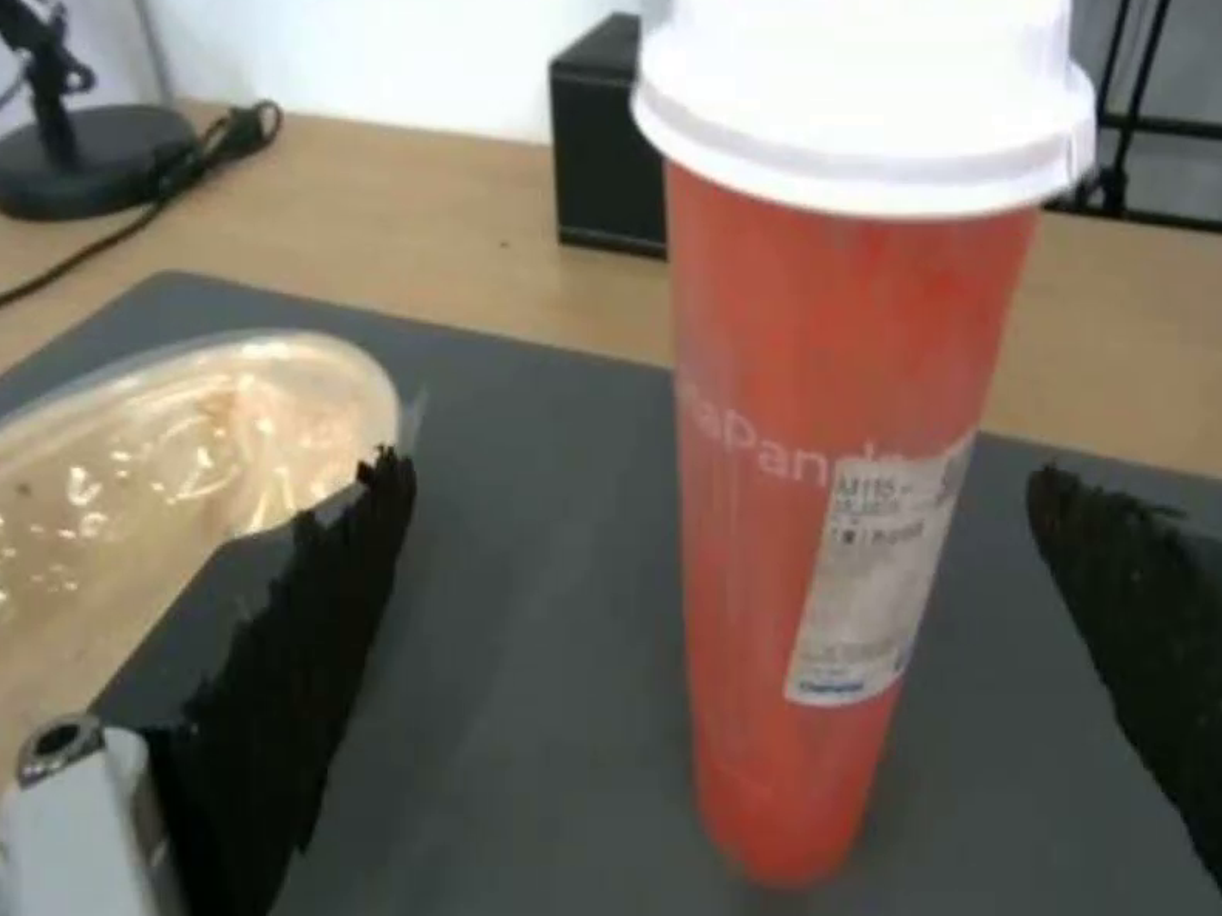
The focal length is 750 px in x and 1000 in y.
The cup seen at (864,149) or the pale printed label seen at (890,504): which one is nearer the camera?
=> The cup.
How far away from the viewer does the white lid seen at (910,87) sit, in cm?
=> 12.1 cm.
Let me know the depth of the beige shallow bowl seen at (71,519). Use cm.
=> 26.7 cm.
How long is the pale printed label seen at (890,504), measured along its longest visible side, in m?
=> 0.057 m.
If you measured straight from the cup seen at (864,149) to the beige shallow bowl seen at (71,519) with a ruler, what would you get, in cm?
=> 29.0 cm.
